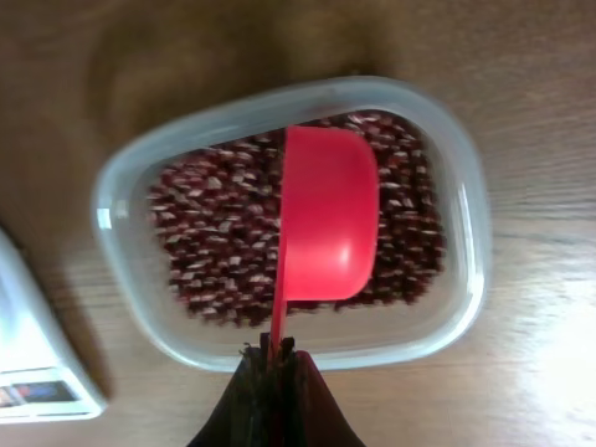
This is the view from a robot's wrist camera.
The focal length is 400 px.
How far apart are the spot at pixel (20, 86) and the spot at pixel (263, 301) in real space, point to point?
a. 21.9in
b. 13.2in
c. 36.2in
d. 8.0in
d. 8.0in
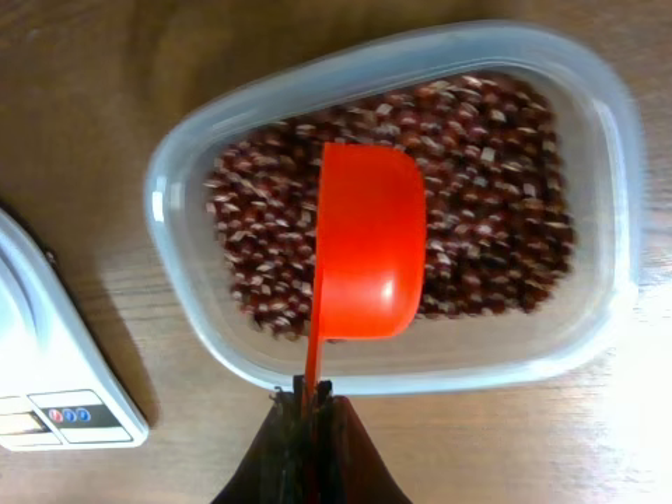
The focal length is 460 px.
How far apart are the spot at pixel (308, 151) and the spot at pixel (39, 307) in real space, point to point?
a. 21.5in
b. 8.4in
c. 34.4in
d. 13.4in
b. 8.4in
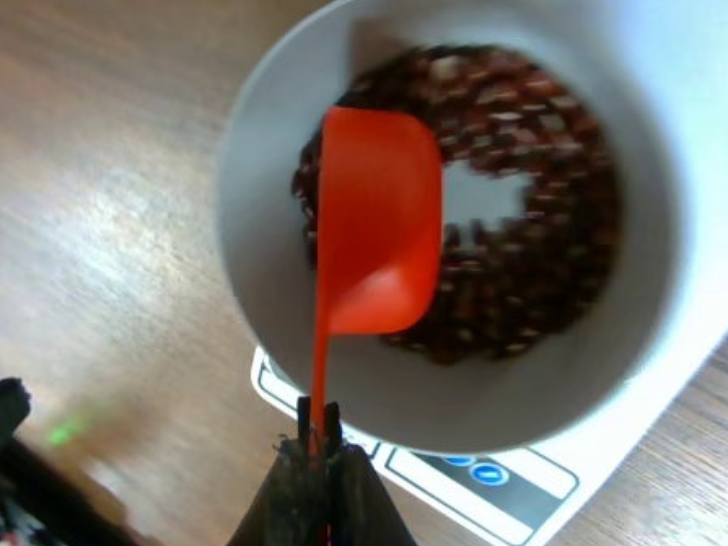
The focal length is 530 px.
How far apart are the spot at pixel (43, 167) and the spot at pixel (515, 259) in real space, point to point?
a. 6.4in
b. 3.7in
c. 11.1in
c. 11.1in
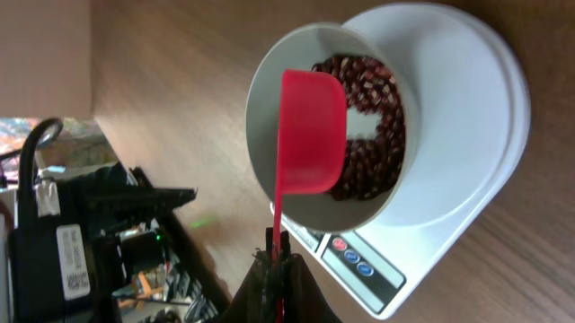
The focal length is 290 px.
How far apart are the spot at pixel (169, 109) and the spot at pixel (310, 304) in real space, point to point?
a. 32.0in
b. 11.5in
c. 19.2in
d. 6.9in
c. 19.2in
